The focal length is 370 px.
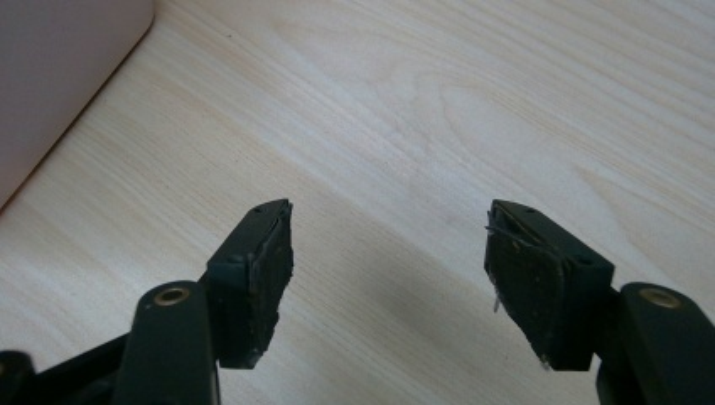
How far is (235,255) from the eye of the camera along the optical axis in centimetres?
7.1

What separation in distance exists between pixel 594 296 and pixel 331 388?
104 millimetres

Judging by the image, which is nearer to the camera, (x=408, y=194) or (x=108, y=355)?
(x=108, y=355)

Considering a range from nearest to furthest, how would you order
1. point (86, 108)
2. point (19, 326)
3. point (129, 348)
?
point (129, 348)
point (19, 326)
point (86, 108)

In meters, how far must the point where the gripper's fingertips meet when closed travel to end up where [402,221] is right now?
0.044

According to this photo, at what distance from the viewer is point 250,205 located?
157 millimetres

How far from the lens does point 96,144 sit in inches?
6.50

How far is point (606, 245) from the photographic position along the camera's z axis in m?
0.151

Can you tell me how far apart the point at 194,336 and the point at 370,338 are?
97 mm

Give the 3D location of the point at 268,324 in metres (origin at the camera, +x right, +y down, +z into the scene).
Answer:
(-0.019, 0.027, 0.081)

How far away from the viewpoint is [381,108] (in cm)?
16.8

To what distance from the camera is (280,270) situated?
0.294ft

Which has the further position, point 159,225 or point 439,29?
point 439,29

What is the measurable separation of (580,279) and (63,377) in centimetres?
9.1

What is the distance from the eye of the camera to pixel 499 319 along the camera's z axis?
144 mm

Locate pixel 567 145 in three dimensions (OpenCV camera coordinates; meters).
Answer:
(0.094, -0.025, 0.162)

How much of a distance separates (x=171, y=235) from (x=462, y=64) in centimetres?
15.2

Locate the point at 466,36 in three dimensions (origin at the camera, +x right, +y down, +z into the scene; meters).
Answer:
(0.053, -0.080, 0.177)

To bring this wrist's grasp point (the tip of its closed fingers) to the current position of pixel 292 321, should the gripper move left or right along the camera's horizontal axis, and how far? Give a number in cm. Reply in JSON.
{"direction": "left", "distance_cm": 3.4}

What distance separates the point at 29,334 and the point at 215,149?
10.3 centimetres

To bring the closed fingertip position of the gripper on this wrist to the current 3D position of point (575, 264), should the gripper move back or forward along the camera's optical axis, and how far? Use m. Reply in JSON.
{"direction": "back", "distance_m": 0.045}

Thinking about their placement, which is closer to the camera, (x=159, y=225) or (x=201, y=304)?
(x=201, y=304)

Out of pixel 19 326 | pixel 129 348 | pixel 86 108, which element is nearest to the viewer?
pixel 129 348

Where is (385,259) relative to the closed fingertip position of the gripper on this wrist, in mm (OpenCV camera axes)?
(3, 17, 38)

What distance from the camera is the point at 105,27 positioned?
0.156 metres

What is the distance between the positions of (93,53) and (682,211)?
26.1cm

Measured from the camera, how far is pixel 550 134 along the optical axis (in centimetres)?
16.4
